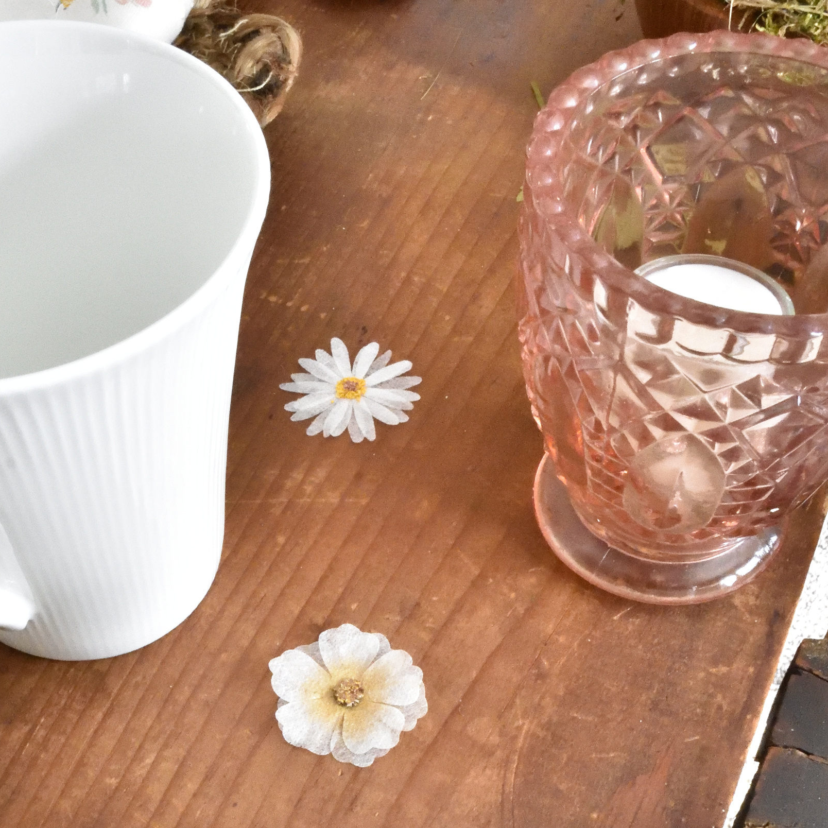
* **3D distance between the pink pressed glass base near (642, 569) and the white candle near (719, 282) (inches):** 2.9
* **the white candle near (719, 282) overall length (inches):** 1.5
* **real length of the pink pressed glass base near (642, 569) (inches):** 2.2
